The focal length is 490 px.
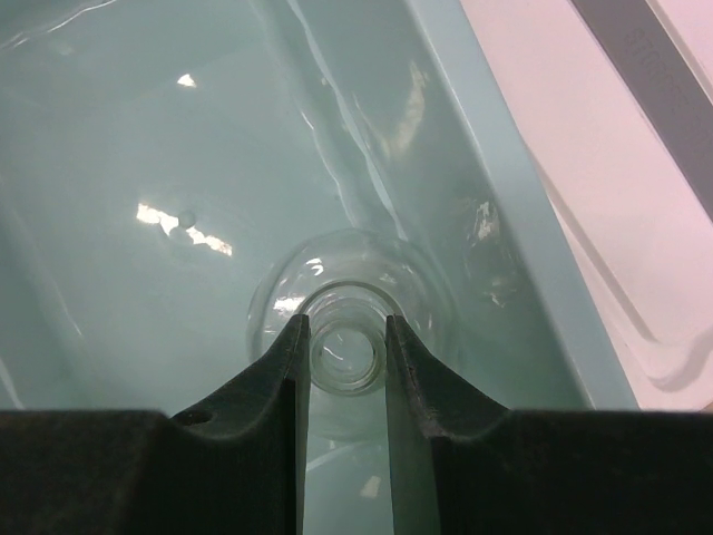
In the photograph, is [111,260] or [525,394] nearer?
[525,394]

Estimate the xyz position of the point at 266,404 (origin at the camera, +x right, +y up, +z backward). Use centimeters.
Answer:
(-1.5, -2.3, -8.0)

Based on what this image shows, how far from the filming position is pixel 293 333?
123mm

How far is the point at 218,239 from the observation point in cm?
24.2

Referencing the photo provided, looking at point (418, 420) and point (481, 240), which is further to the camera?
point (481, 240)

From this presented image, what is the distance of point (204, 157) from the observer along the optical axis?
24.1 cm

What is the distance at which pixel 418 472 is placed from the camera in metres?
0.07

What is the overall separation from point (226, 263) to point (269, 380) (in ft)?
0.53

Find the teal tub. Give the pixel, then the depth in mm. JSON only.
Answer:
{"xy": [96, 134], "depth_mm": 238}

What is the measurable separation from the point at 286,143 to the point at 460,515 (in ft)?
0.70

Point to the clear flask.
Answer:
(363,254)

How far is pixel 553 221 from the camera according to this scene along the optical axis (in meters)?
0.11

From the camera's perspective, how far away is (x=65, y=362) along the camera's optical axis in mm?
243

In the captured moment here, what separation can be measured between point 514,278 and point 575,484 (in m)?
0.10

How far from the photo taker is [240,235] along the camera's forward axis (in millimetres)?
243

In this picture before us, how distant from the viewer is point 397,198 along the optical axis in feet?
0.78

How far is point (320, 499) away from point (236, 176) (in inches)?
6.66

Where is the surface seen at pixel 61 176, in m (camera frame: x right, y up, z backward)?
(-0.147, 0.045, -0.239)

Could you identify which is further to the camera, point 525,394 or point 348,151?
point 348,151
